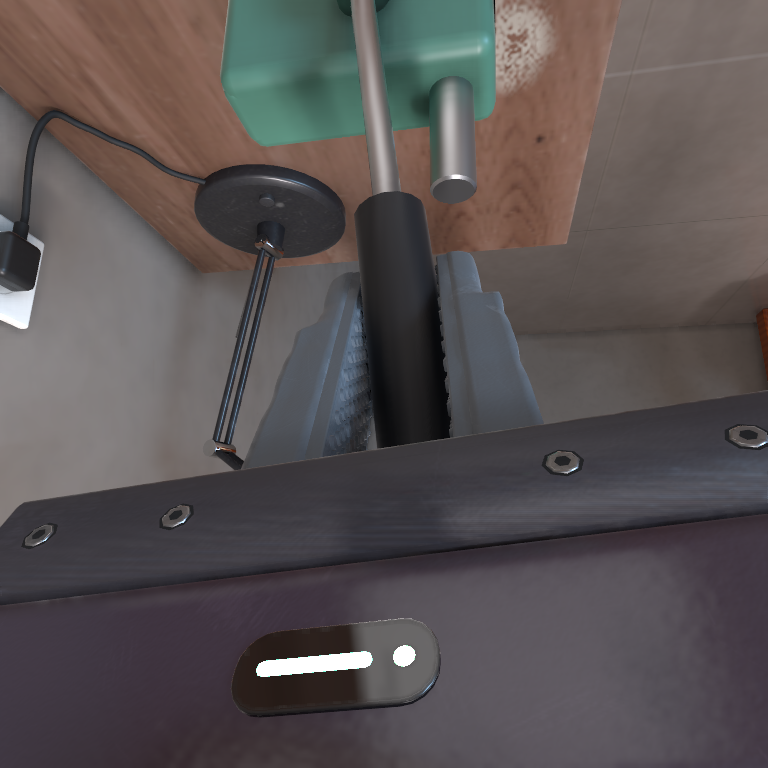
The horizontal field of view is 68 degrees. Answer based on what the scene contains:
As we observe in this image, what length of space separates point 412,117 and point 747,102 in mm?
1827

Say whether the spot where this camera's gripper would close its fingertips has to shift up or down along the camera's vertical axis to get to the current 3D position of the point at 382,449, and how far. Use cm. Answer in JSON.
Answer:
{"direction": "down", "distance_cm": 3.7}

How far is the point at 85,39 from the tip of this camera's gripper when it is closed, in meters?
0.414

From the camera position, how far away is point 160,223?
0.680 metres

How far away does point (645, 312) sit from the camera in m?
3.036

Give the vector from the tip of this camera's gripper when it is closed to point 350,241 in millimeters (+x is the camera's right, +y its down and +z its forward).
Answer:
(-50, -152, 530)

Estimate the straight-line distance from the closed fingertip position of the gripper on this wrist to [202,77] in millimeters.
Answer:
392

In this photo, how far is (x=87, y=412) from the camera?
57.1 centimetres

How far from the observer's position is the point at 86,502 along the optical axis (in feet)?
0.273

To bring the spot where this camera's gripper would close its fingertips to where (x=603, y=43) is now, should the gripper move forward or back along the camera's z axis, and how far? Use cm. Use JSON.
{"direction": "forward", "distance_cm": 24.5}

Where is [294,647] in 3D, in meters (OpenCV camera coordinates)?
(-0.008, 0.025, 0.053)

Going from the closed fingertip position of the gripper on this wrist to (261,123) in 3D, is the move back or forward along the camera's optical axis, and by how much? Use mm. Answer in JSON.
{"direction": "forward", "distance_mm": 65}

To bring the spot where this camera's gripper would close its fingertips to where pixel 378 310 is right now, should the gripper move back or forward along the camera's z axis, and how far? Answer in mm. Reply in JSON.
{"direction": "back", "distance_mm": 32}

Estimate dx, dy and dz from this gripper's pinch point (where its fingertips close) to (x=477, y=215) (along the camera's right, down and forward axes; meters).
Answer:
(0.101, -0.167, 0.470)

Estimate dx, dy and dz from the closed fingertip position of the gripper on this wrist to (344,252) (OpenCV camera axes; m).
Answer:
(-0.059, -0.144, 0.558)

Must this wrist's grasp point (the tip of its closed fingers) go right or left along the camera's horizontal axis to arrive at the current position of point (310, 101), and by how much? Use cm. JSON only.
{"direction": "left", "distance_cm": 3.8}

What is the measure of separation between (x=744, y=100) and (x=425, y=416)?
194.4cm

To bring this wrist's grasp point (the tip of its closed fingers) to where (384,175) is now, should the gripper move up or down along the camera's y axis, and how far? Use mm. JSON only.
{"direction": "up", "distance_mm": 36}

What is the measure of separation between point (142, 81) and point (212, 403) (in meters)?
0.456

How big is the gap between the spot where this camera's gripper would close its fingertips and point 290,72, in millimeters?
113
